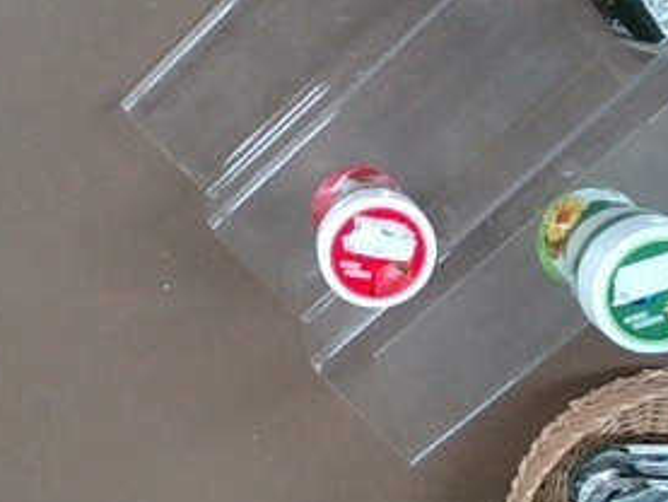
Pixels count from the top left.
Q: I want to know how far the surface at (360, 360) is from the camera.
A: 0.599 meters.
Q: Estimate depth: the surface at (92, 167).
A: 0.575 meters.
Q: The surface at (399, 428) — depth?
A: 0.594 meters.
